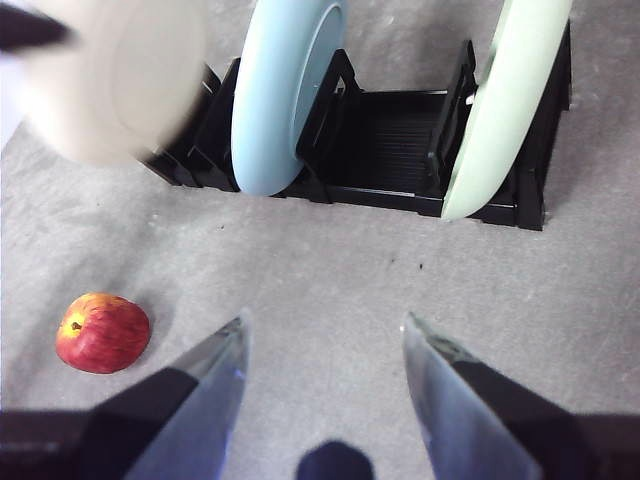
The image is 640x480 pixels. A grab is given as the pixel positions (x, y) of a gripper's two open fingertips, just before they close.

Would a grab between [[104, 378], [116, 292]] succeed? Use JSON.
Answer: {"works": true}

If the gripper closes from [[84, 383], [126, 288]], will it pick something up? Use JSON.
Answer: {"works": true}

